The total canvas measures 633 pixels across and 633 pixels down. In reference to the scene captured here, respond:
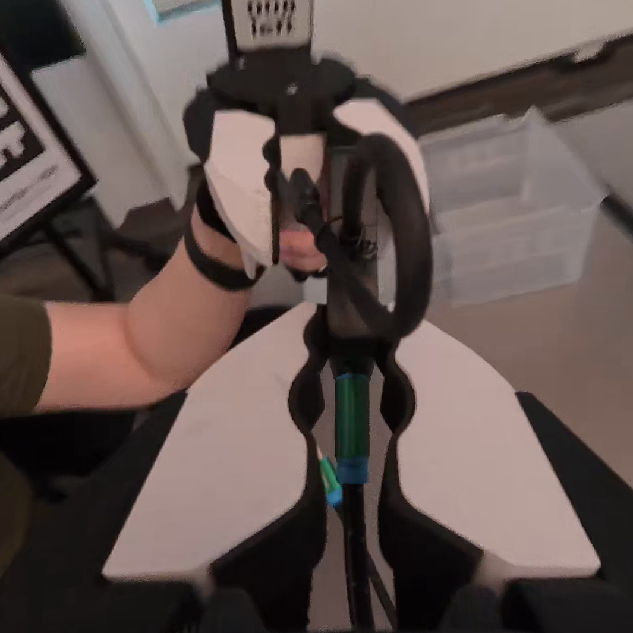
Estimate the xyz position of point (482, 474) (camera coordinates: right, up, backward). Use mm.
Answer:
(28, -26, -74)

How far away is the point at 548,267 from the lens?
18.05 inches

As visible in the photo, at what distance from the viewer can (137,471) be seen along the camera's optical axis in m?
0.08

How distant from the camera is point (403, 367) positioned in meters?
0.10

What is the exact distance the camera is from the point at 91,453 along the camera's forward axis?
25.65 inches

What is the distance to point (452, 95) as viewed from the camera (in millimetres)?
2804

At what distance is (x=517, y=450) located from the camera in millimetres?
77

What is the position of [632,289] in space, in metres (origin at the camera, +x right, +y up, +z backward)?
(0.319, 0.025, -0.450)

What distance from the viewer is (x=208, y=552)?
2.60 inches

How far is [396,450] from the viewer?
0.08 meters

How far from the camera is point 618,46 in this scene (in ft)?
8.78
